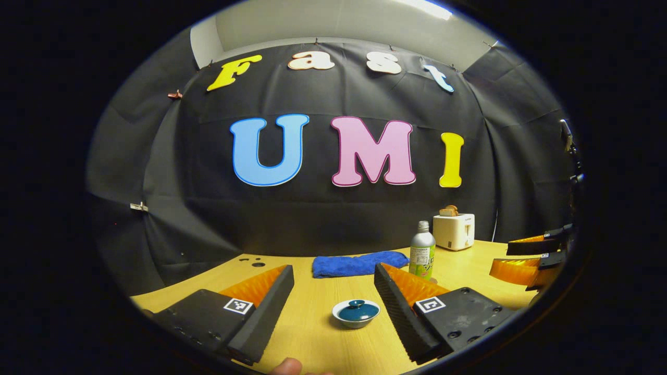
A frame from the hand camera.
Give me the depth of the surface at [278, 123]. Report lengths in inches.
approximately 23.8 inches

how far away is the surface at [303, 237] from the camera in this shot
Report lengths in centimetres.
approximately 65.2 centimetres

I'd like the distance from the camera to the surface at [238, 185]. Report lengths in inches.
approximately 23.3 inches

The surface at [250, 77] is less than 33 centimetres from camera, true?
no

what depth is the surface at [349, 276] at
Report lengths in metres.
approximately 0.469 metres

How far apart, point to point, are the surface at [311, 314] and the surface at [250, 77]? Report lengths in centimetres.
approximately 111.5 centimetres

